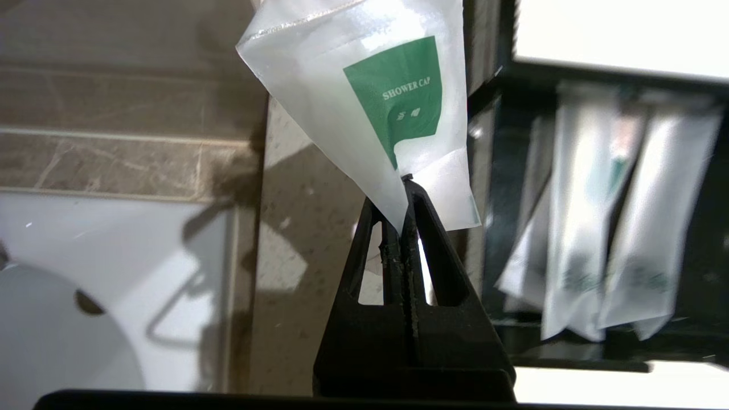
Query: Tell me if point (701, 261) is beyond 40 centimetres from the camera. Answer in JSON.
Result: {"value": false}
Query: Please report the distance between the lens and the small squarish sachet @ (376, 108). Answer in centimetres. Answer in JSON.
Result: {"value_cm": 11.2}
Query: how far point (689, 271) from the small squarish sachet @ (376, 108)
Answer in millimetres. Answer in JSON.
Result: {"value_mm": 220}
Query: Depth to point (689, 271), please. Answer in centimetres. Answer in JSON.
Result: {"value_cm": 21.3}
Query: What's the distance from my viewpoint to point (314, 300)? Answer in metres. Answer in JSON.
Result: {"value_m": 0.211}
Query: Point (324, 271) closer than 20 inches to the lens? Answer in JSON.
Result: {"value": true}
